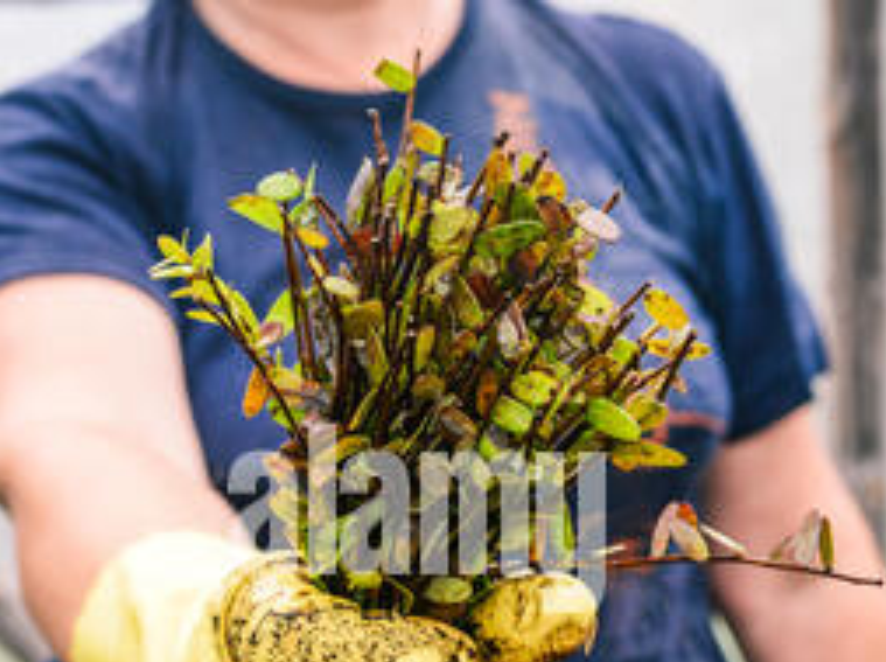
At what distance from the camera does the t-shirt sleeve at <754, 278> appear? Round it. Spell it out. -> Eighty-three centimetres
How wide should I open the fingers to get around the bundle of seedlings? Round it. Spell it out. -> Fourteen centimetres
